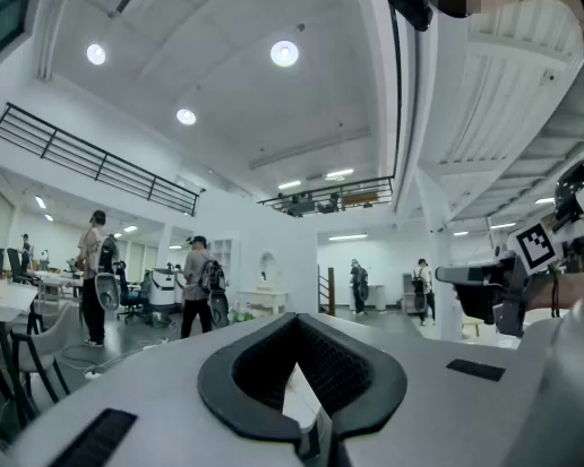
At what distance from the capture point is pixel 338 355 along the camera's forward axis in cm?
6.9

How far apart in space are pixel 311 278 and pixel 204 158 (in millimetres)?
5349

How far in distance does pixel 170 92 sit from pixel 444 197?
21.122 ft

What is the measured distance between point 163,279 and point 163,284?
10.7 centimetres

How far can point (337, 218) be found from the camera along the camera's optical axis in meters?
4.805

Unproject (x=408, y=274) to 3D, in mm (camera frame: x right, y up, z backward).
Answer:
(3486, -1246, -4540)

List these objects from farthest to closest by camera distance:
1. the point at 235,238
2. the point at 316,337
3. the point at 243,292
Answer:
1. the point at 235,238
2. the point at 243,292
3. the point at 316,337

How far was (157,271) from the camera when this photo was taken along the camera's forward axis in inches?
131.56

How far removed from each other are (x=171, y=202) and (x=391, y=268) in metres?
6.884

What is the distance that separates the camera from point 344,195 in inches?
188.94

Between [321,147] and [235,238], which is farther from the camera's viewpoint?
[321,147]

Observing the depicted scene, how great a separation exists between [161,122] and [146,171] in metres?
1.657

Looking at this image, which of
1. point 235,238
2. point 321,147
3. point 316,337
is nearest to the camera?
point 316,337

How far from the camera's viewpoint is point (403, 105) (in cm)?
146.3

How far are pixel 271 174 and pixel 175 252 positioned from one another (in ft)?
15.724

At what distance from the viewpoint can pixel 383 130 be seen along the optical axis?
13.501 ft

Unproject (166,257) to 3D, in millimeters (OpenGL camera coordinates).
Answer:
(-3447, -676, -4106)

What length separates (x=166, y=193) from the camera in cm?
422.6

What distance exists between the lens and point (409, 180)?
2.520 m

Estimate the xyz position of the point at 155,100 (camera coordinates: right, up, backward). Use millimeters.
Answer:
(-3930, 3823, -3346)

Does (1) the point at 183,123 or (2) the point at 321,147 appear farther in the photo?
(2) the point at 321,147

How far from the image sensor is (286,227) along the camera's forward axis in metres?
3.656

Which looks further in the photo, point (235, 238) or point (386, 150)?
point (386, 150)
